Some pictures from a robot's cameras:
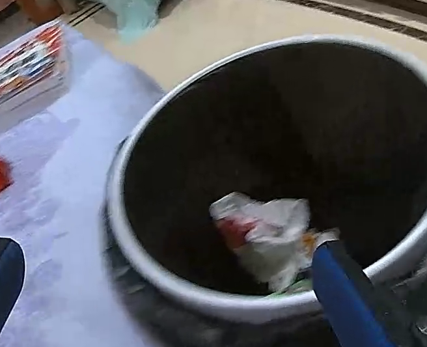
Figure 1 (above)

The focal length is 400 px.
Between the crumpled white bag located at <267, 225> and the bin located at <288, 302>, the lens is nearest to the bin.
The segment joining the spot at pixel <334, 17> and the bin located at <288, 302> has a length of 129.2cm.
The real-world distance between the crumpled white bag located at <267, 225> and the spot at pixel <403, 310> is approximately 23.0cm.
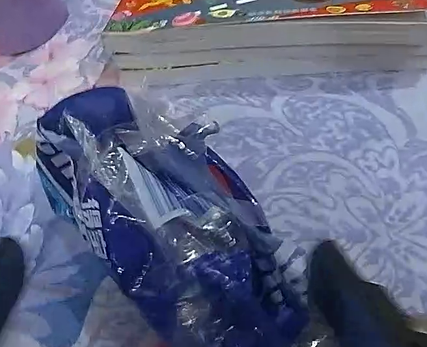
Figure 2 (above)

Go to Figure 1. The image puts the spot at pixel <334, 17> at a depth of 124.2cm.
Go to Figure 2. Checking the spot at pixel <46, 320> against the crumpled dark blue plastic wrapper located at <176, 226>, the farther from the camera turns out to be the spot at pixel <46, 320>.
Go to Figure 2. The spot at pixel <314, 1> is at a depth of 17.1cm.
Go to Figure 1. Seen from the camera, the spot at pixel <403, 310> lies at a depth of 8.3cm.
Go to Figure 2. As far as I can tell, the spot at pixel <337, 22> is 16.4cm from the camera.
